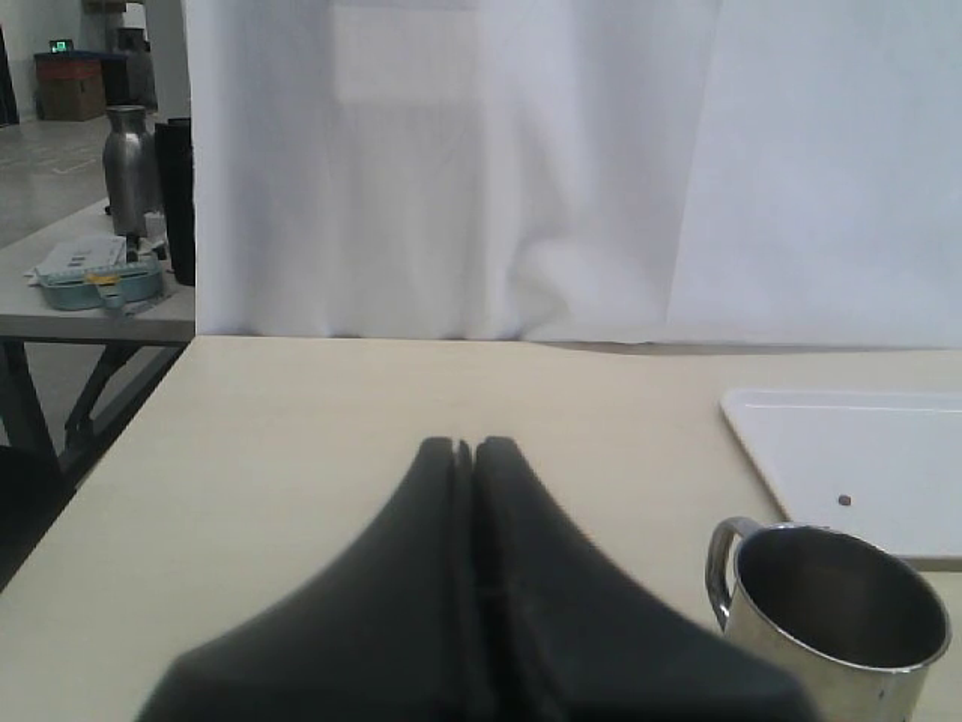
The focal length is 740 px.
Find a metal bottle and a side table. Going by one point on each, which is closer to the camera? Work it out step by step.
Metal bottle: pixel (130, 146), depth ≈ 102.3 cm
Side table: pixel (105, 309), depth ≈ 81.7 cm
Comparison: 81.7 < 102.3
Answer: side table
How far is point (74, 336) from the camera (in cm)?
80.6
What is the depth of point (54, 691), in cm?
36.0
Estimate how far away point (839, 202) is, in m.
0.666
